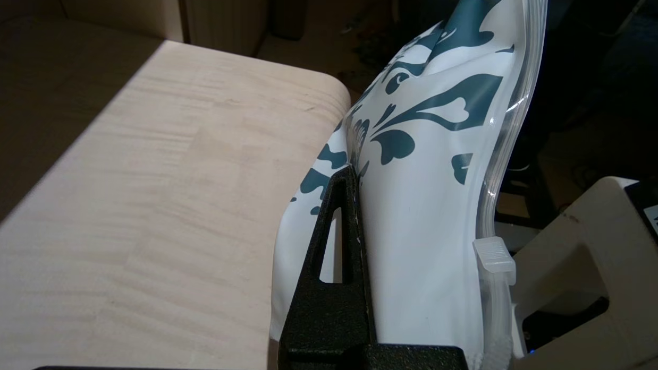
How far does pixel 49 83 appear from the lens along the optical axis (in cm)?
30.1

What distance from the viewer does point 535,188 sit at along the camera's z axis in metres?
0.596

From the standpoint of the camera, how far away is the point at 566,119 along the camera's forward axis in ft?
1.705

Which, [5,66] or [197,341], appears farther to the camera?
[5,66]

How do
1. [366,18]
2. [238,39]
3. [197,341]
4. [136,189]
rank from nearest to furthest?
[197,341], [136,189], [238,39], [366,18]

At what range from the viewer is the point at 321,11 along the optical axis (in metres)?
2.173

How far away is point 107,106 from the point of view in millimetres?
293

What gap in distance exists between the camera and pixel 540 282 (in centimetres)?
35.8

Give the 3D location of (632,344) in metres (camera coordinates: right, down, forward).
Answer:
(0.210, 0.111, 0.239)

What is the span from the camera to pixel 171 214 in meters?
0.236

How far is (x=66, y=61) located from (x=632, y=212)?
0.497m

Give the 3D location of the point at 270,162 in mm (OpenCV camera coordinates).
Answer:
(-48, -19, 285)

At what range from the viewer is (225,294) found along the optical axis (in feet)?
0.682

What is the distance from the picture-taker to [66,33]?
1.157 feet

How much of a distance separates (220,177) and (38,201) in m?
0.117

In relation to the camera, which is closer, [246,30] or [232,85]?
[232,85]

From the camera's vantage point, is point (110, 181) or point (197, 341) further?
point (110, 181)

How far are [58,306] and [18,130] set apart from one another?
15.8cm

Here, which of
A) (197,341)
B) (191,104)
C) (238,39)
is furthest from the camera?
(238,39)

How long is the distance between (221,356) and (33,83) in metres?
0.291

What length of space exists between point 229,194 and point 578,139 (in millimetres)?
1787

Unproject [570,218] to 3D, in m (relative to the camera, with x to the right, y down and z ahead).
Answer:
(0.225, 0.032, 0.323)

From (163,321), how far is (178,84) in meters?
0.226
